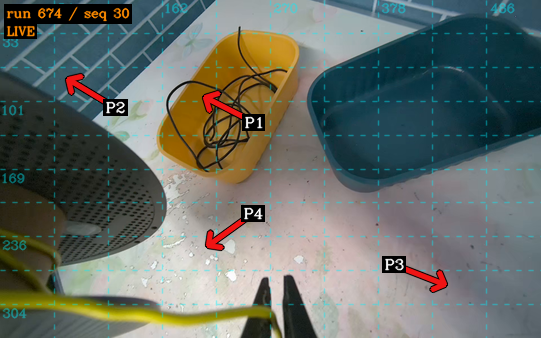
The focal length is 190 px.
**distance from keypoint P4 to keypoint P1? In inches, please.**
Somewhere around 9.6 inches.

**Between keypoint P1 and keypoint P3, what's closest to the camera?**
It looks like keypoint P3 is nearer.

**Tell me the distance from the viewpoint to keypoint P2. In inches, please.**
I'd estimate 17.5 inches.

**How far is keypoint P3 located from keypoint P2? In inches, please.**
Roughly 30.6 inches.

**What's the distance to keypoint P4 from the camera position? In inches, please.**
11.1 inches.

